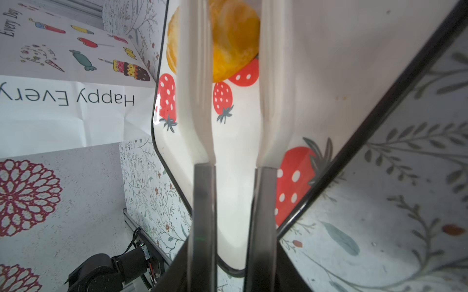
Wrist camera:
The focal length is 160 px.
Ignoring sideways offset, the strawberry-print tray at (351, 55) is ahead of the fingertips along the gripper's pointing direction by 45 mm.
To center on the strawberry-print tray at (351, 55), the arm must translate right.
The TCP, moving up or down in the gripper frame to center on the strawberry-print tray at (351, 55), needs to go 87 mm up.
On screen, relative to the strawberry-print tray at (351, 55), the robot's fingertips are lower.
